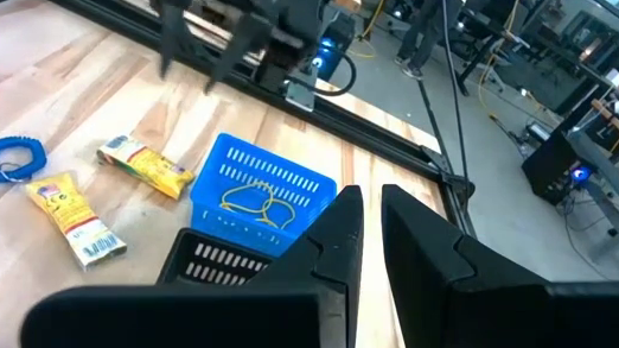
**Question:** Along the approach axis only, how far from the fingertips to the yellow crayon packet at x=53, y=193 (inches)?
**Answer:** 7.6 inches

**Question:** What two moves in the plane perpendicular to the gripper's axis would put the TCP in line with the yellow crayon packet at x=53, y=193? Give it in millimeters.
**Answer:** Left 259 millimeters and down 102 millimeters

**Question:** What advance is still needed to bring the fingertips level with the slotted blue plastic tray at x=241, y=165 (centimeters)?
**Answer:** 32.4 centimeters

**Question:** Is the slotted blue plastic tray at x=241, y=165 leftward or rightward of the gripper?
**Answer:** Left

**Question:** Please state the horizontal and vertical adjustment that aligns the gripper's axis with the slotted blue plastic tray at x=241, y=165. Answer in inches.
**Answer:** Left 5.2 inches and down 5.3 inches

